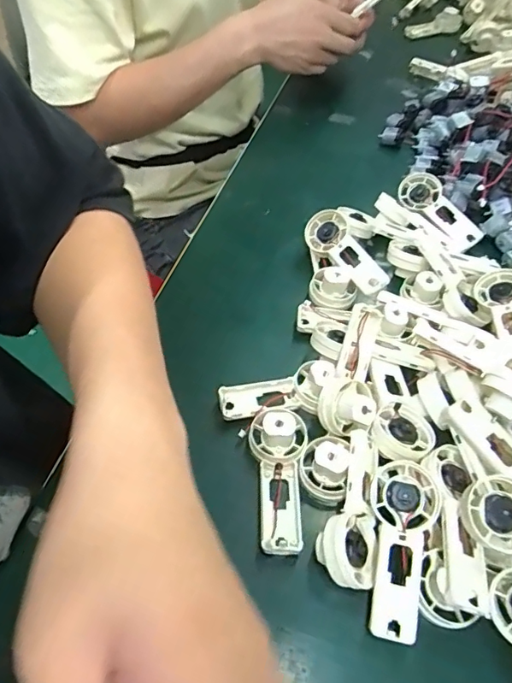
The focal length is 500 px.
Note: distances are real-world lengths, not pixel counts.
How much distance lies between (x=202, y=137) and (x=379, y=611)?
24.54 inches

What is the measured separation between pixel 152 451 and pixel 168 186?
58.9 cm

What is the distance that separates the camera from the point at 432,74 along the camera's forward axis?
2.104 ft

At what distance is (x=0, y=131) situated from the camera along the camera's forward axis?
0.860 feet

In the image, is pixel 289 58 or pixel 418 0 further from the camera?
pixel 418 0

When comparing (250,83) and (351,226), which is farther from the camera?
(250,83)

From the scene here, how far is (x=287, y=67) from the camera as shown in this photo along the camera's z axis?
0.593 metres

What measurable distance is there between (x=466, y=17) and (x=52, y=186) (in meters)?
0.752

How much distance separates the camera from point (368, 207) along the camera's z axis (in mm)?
476

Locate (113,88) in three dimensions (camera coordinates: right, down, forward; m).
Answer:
(-0.169, -0.300, 0.573)

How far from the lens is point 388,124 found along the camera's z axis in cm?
58.3

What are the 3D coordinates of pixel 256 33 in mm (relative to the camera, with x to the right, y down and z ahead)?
(1, -343, 540)

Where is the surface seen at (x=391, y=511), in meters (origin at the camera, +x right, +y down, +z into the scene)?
(0.079, 0.098, 0.294)

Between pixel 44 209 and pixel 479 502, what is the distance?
0.300 meters

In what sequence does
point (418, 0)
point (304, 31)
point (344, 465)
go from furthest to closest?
point (418, 0) > point (304, 31) > point (344, 465)

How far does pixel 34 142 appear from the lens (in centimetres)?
28.6

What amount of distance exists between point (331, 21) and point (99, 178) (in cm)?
39.3

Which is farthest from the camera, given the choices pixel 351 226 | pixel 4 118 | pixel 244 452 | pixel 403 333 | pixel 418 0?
pixel 418 0

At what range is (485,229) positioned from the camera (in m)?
0.465

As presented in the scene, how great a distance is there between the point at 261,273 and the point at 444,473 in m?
0.220

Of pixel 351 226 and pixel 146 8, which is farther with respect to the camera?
pixel 146 8

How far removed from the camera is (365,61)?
71.2 cm

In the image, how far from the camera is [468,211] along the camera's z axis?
48.0cm
